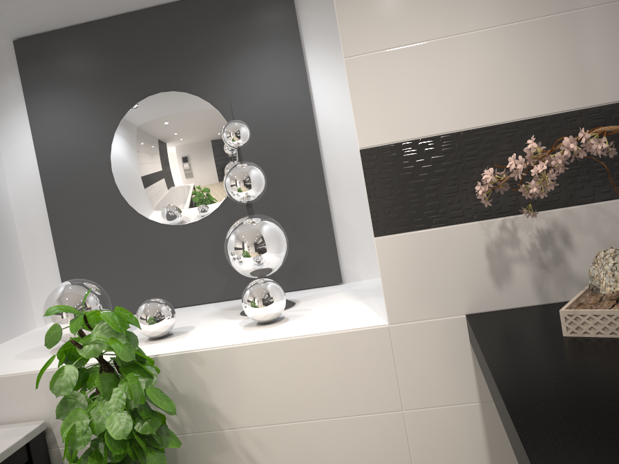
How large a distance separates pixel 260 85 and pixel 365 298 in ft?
3.53

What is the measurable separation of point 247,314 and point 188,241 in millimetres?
776

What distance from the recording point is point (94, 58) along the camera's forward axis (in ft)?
9.30

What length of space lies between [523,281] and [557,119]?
49cm

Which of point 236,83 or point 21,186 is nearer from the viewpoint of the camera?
point 236,83

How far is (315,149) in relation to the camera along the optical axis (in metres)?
2.73

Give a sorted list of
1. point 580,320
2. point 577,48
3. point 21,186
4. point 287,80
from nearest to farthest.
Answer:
point 580,320 < point 577,48 < point 287,80 < point 21,186

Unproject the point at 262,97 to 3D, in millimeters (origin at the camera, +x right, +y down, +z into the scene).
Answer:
(-213, -608, 2741)

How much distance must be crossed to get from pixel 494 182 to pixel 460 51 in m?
0.42

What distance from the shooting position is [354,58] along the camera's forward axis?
186 centimetres

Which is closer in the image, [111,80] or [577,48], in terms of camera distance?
[577,48]

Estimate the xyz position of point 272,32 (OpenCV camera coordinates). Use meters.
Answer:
(-0.16, -0.89, 2.70)

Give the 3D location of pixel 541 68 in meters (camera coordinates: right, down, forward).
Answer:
(0.68, -0.48, 1.79)

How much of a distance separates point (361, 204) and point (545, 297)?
42.0 inches

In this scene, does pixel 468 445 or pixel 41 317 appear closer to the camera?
pixel 468 445

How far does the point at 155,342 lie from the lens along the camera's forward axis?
225cm

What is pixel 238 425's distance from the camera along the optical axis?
80.5 inches

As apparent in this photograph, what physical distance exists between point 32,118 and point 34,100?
0.28 feet

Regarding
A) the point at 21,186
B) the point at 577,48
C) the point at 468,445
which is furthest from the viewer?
the point at 21,186

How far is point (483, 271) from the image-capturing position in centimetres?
188

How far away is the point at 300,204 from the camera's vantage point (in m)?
2.77

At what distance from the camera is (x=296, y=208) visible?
9.10 ft

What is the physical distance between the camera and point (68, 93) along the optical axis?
9.42 ft
